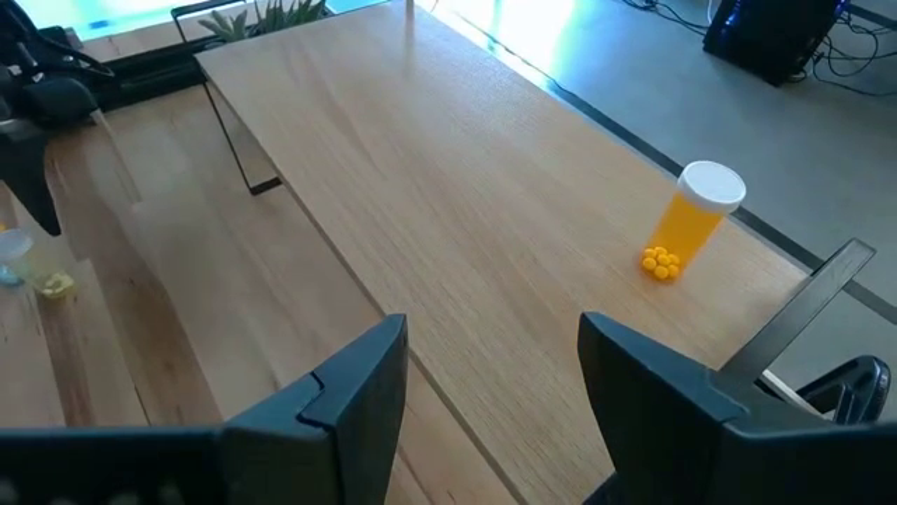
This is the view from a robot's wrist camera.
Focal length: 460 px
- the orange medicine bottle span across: 1 in.
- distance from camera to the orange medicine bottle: 7 in.
